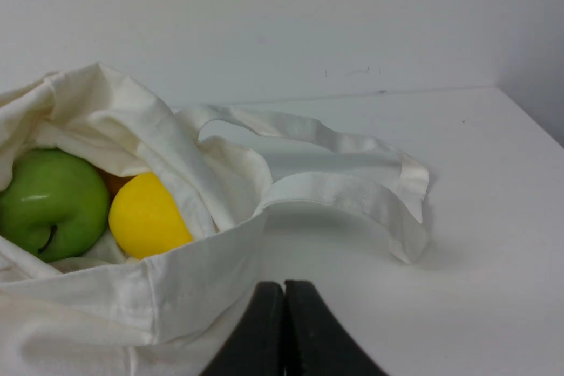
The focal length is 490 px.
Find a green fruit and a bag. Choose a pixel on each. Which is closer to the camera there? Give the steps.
Green fruit: pixel (52, 204), depth ≈ 31.8 cm
Bag: pixel (91, 306), depth ≈ 24.9 cm
Compare the depths: 24.9 < 31.8
Closer: bag
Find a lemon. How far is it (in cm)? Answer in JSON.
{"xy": [146, 216], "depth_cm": 32.3}
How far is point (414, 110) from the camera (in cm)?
54.0
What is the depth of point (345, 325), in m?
0.30
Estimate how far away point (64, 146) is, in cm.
33.5
